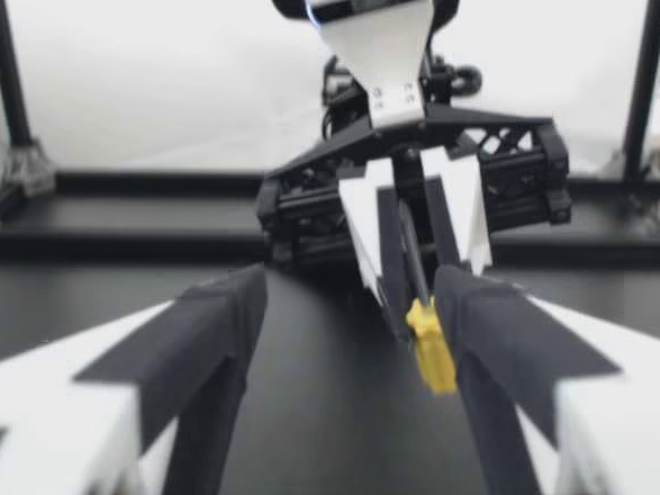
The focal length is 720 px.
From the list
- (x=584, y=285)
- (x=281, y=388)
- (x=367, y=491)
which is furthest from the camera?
(x=584, y=285)

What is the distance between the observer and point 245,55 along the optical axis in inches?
35.07

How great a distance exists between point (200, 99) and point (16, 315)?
0.39 metres

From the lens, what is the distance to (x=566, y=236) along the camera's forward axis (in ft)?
2.33

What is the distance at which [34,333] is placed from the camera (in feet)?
1.96

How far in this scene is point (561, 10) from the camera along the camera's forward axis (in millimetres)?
811

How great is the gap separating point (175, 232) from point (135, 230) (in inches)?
1.74

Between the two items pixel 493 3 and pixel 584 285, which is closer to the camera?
pixel 584 285

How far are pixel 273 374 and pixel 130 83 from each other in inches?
19.62

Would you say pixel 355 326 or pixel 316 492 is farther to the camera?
pixel 355 326

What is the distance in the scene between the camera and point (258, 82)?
908 mm

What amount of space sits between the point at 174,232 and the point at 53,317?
0.504 feet

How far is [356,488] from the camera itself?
17.23 inches

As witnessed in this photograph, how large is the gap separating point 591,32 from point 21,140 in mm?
674

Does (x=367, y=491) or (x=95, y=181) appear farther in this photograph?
(x=95, y=181)

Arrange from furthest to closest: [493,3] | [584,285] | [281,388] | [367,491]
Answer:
1. [493,3]
2. [584,285]
3. [281,388]
4. [367,491]

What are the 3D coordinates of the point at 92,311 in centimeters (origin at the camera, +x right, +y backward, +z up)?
(-20.4, -62.6, -5.5)

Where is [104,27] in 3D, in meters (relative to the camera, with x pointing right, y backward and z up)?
(-0.265, -0.854, 0.259)

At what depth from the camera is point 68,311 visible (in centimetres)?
62.7

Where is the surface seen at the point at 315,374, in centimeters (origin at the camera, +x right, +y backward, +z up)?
(-1.1, -54.1, -9.5)

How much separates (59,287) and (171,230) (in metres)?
0.12

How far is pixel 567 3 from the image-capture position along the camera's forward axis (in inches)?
31.74

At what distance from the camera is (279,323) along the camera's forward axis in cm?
60.4
